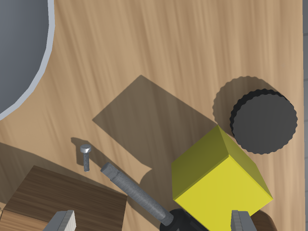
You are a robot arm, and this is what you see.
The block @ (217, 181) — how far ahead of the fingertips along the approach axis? 7.4 centimetres
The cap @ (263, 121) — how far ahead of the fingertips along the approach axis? 11.2 centimetres
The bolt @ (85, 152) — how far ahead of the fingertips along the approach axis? 10.9 centimetres
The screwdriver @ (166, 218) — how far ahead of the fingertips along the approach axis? 10.1 centimetres
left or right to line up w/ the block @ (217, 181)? Right
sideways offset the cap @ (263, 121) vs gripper Right by 6.8 centimetres
